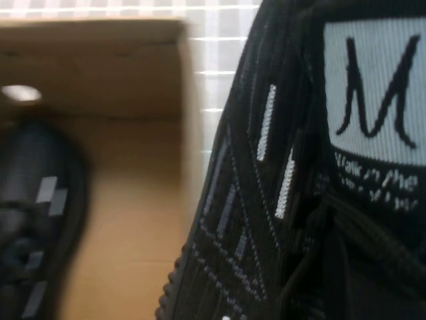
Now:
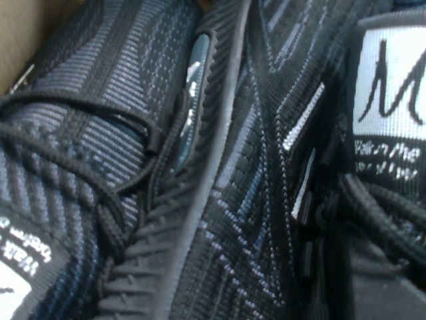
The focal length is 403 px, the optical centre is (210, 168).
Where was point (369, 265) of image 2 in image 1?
on the gripper
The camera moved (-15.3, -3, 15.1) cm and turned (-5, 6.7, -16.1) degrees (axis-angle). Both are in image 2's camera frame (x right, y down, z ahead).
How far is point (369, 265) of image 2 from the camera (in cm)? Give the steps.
In image 1: it moves with the camera, so can't triangulate
Depth ≈ 8.1 cm
